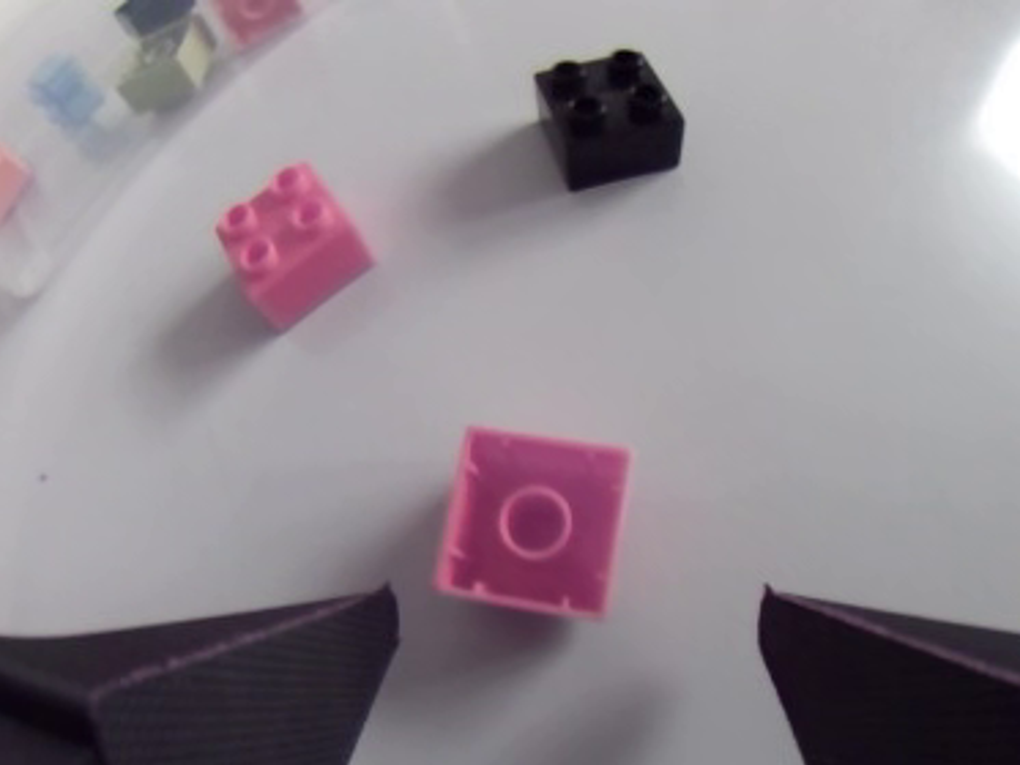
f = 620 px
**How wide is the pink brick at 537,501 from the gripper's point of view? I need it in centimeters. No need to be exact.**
3 centimetres

